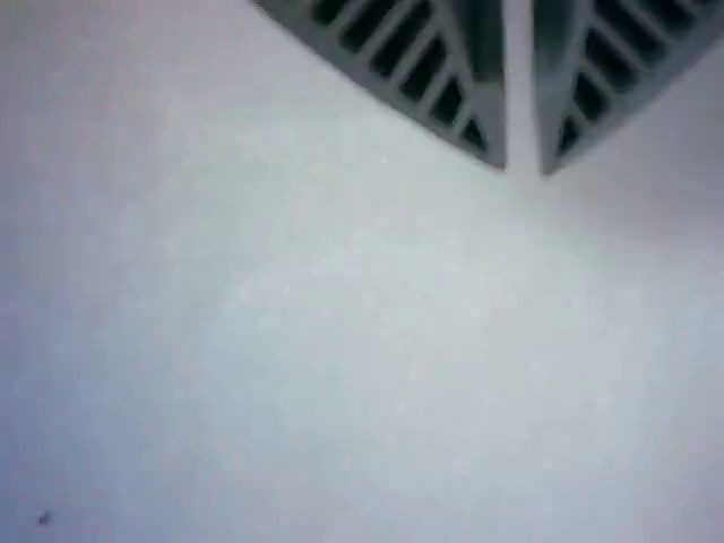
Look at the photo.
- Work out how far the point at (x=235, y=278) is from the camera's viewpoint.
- 5.8 inches
